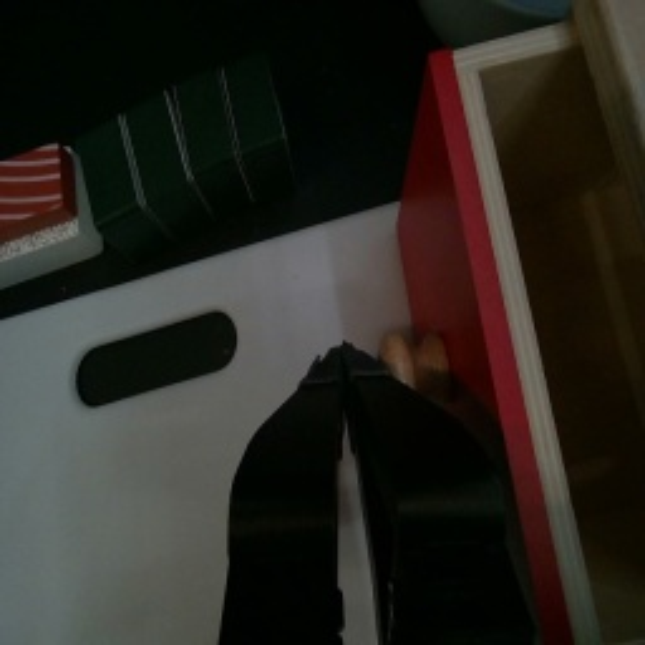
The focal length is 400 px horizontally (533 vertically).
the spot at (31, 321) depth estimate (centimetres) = 19.6
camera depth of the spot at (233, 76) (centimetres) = 18.0
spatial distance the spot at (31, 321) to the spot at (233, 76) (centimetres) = 13.5
